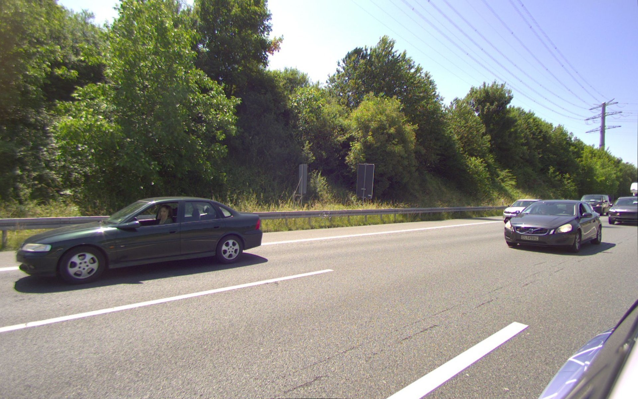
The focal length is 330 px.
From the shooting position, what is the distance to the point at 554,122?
228 feet

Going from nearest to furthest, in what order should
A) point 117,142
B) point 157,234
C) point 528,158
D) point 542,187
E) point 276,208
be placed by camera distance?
point 157,234, point 117,142, point 276,208, point 542,187, point 528,158

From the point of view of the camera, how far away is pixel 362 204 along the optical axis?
1976 centimetres

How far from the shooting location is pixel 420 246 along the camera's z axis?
965 centimetres

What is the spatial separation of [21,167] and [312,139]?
17.3 meters

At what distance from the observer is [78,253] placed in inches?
222

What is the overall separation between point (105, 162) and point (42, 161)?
10.2 feet

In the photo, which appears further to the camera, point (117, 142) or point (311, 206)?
point (311, 206)

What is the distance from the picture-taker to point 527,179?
5128 centimetres

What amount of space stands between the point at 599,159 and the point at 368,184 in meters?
81.4

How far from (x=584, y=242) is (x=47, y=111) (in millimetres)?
22886

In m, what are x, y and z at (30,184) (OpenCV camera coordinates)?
(-10.56, -0.42, 12.24)

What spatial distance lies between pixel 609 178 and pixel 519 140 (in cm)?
3080

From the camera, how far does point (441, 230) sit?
47.9ft

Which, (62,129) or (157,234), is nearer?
(157,234)

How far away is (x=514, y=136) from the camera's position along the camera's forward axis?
158ft

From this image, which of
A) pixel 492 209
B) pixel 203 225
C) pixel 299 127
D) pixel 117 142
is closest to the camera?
pixel 203 225

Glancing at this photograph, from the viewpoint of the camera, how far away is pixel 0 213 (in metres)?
10.5

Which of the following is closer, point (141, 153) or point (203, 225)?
point (203, 225)

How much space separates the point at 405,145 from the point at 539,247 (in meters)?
16.1

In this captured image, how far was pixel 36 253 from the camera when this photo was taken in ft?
17.9

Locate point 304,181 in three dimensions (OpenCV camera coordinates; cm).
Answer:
(-66, -87, 2108)

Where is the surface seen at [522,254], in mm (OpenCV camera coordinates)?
(5359, 1463, 8494)
